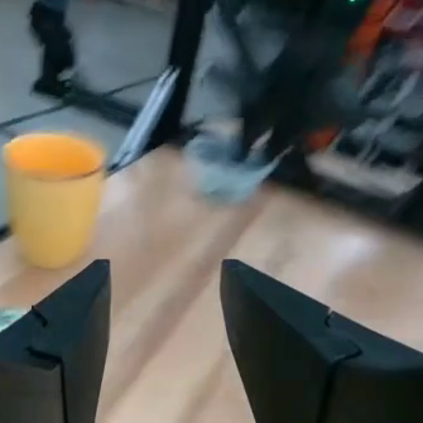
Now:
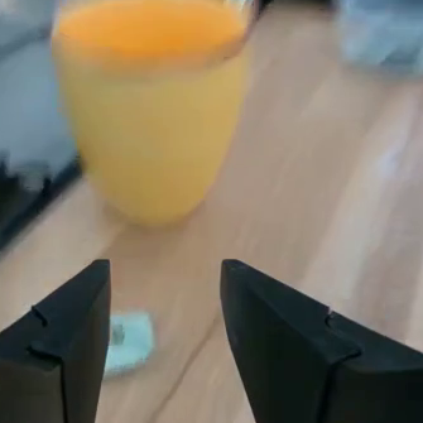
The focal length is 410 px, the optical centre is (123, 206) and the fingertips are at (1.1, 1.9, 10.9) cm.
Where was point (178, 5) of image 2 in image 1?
[72, 145]
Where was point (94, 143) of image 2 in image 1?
[19, 217]
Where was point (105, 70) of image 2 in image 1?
[28, 175]
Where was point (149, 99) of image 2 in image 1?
[48, 194]
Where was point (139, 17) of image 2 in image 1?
[52, 148]
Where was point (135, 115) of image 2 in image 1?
[41, 201]
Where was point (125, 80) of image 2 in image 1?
[37, 182]
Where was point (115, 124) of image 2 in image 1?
[30, 204]
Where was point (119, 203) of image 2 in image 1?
[26, 253]
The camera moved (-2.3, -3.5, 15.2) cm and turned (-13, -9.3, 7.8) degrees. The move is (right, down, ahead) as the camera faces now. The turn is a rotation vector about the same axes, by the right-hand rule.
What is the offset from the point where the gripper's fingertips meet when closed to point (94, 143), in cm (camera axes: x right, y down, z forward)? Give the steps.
Same point in image 1: (19, 217)
Lens distortion: small, but the point shifts too little to triangulate reliably
Depth ≈ 18.8 cm
Right of the camera = (x - centre x) × depth / focal length = (94 - 123) × 18.8 / 410 = -1.3 cm
Down from the camera = (y - centre y) × depth / focal length = (143 - 206) × 18.8 / 410 = -2.9 cm
From the fingertips = (right, down, depth) - fingertips = (-1.3, -2.9, 18.8) - (1.1, 1.9, 10.9) = (-2.4, -4.8, 7.9) cm
If I closed now, would that point be between the fingertips? no
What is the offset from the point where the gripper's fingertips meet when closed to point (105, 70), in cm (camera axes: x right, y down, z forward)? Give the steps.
Same point in image 1: (28, 175)
Lens distortion: small
Corrected for the turn = (28, 175) rotated by (13, 9.3, -7.8) degrees = (84, 89)
Disparity in x = 84 - 105 = -21 px
Pixels from centre = 84 - 123 = -39 px
Depth = (focal length × move right - pixels from centre × move ahead) / disparity = (410 × (-2.3) - (-39) × 15.2) / (-21) = (-943 - (-592.8)) / (-21) = -350.2 / (-21) = 16.7 cm
Right of the camera = (x - centre x) × depth / focal length = (105 - 123) × 16.7 / 410 = -0.7 cm
Down from the camera = (y - centre y) × depth / focal length = (70 - 206) × 16.7 / 410 = -5.5 cm
From the fingertips = (right, down, depth) - fingertips = (-0.7, -5.5, 16.7) - (1.1, 1.9, 10.9) = (-1.8, -7.4, 5.8) cm
If I closed now, would that point be between the fingertips? no
